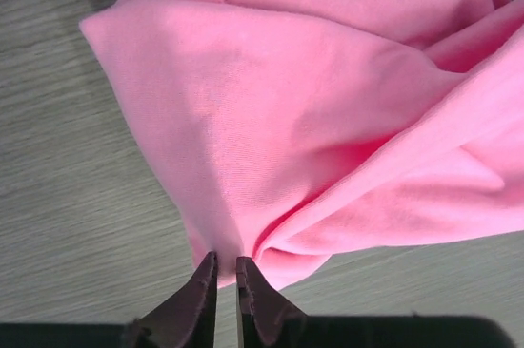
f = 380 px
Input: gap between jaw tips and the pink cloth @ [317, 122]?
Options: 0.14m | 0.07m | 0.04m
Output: 0.07m
